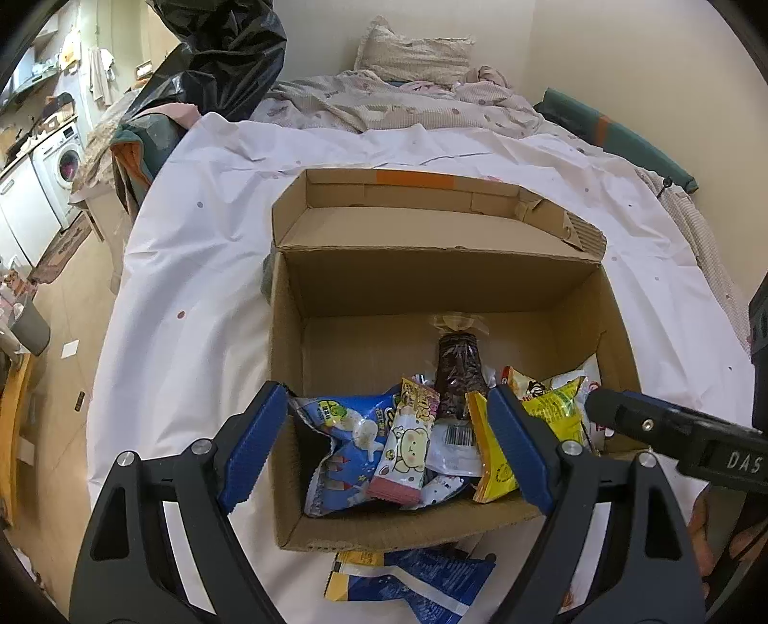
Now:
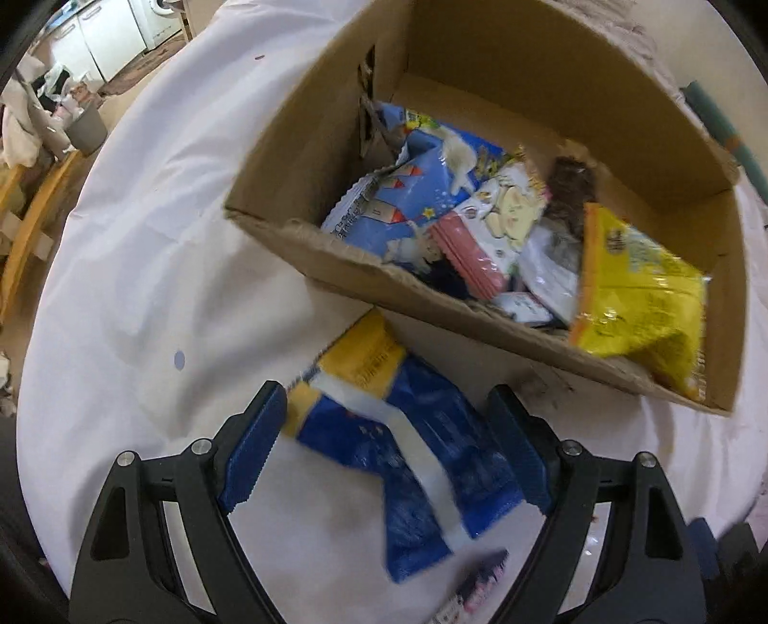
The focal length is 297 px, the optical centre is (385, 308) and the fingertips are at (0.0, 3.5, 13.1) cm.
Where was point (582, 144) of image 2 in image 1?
[456, 311]
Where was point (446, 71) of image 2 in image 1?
[333, 311]
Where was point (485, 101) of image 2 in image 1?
[370, 319]
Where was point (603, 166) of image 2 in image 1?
[479, 319]
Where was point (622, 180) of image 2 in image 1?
[503, 311]
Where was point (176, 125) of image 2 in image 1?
[145, 401]
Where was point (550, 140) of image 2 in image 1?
[430, 325]
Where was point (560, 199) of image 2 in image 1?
[447, 391]
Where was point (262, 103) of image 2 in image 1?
[208, 374]
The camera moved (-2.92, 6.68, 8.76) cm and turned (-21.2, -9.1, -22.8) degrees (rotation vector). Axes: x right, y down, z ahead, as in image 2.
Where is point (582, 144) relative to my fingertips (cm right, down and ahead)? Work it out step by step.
In image 1: (456, 311)
Lens distortion: too large to triangulate
Depth by eye ≈ 16.6 cm
Right of the camera ≈ 15.3 cm
Down from the camera ≈ -12.7 cm
From the fingertips = (right, down, depth) − fingertips = (15.3, -12.7, 16.6) − (0.0, 3.5, 13.1) = (15.3, -16.2, 3.5) cm
Would closing now pinch that exact spot? no
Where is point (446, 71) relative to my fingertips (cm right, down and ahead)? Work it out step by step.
In image 1: (333, 311)
Lens distortion: too large to triangulate
Depth by eye ≈ 15.6 cm
Right of the camera ≈ 4.3 cm
Down from the camera ≈ -16.7 cm
From the fingertips = (right, down, depth) − fingertips = (4.3, -16.7, 15.6) − (0.0, 3.5, 13.1) = (4.3, -20.2, 2.5) cm
Would closing now pinch that exact spot? no
